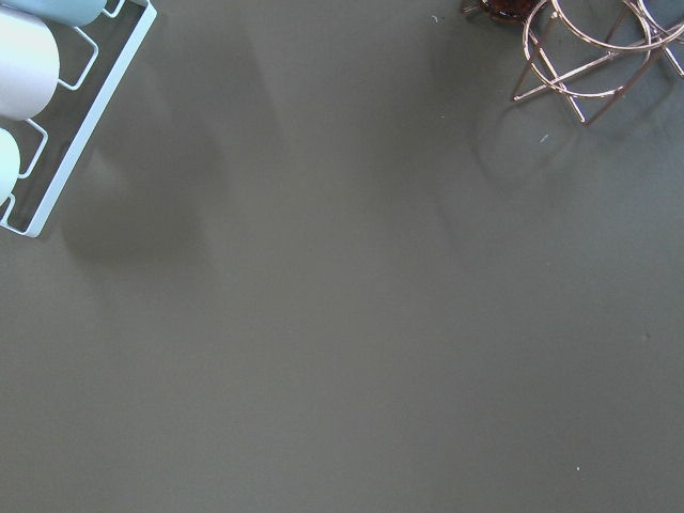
camera range to the spot at (82, 383):
393 millimeters.
the spot at (65, 156) depth value:
413 millimeters.
the spot at (121, 442) depth from viewpoint:
384 millimeters.
the spot at (375, 77) distance from viewpoint:
414 millimeters.
distance from camera to the spot at (343, 480):
369 millimeters.
the spot at (199, 437) camera distance:
381 millimeters.
